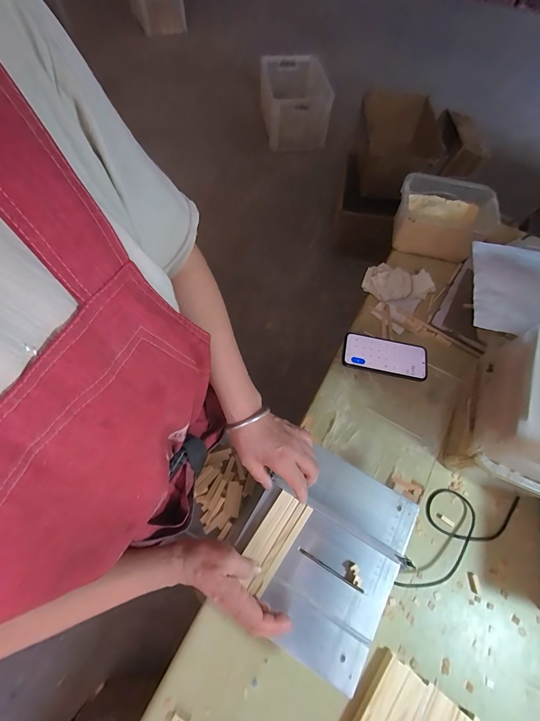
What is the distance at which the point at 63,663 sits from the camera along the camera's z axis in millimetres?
1024

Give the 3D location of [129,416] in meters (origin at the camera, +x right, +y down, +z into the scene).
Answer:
(-0.100, 0.040, 0.229)

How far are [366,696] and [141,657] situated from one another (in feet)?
2.833

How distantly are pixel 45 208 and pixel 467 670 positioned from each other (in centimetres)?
80.1

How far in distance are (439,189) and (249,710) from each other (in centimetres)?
120.5

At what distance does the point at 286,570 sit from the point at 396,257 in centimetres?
83.6

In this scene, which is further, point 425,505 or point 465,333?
point 465,333

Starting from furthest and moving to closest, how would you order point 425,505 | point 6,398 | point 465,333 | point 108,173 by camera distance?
point 465,333
point 425,505
point 108,173
point 6,398

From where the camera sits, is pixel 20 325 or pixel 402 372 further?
pixel 402 372

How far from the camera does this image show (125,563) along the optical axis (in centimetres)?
38.7

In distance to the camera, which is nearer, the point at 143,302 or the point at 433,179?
the point at 143,302

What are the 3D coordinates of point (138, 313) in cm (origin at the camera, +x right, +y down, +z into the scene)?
(-9.0, -3.2, 22.1)

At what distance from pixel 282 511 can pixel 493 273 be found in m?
0.609

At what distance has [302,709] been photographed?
487 millimetres

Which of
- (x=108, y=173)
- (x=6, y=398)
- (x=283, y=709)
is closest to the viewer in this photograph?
(x=6, y=398)

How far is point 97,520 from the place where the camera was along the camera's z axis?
0.245 m

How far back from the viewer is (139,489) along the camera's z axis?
0.267 m

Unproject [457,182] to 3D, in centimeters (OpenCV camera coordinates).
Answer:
(52.3, -49.4, 89.9)

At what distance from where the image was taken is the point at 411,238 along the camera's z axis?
907 millimetres

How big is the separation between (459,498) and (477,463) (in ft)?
0.454

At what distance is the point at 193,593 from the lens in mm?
1048

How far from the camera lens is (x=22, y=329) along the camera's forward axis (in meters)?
0.171

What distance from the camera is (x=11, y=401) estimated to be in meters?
0.171
